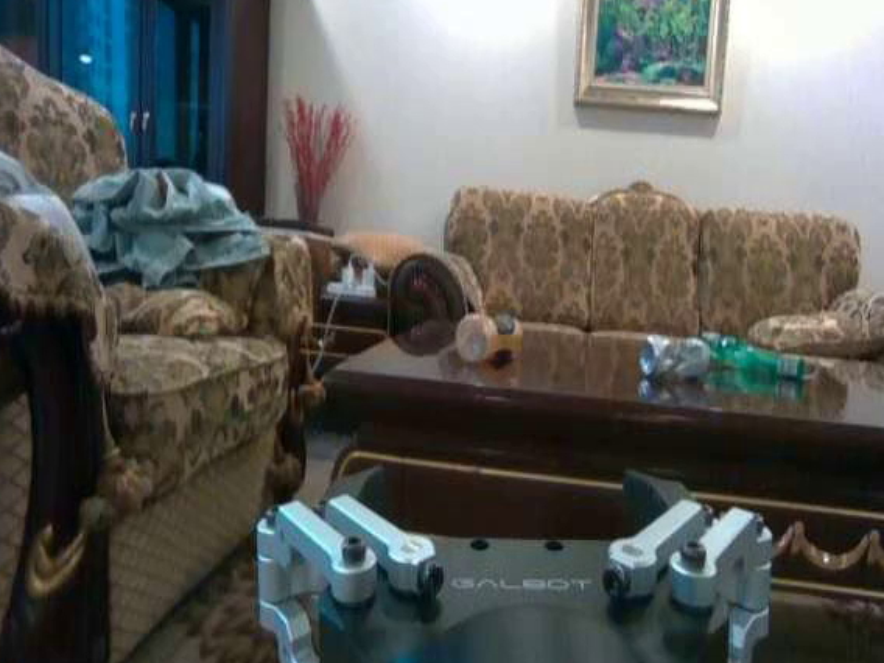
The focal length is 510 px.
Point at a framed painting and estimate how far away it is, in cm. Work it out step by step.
Position in the image: (654, 2)
Edge pixels: (581, 21), (725, 32)
Apparent span = √((725 - 581)² + (32 - 21)²) = 144 px
Actual span ≈ 78.2 cm
Distance from the camera = focal length · actual span / apparent span = 510 · 78.2 / 144 = 277.0 cm
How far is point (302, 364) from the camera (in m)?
1.571
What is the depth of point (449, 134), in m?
2.917
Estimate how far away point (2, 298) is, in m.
0.639
